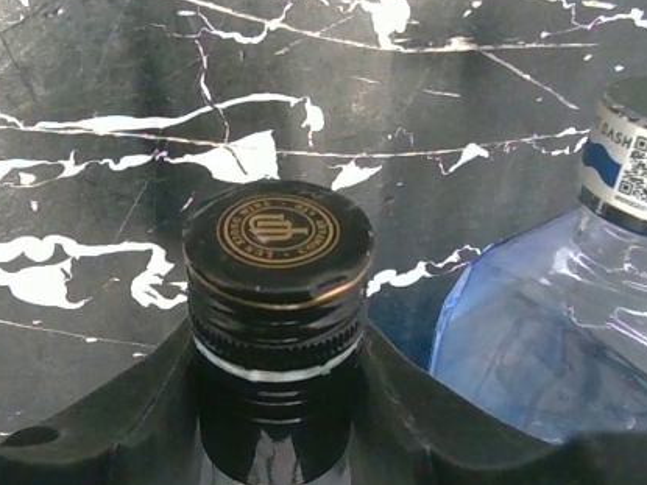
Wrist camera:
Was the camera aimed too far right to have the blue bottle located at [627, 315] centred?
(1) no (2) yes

1

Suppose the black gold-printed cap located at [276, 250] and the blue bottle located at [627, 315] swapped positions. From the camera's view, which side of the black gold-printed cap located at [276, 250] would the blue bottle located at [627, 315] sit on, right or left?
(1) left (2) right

1

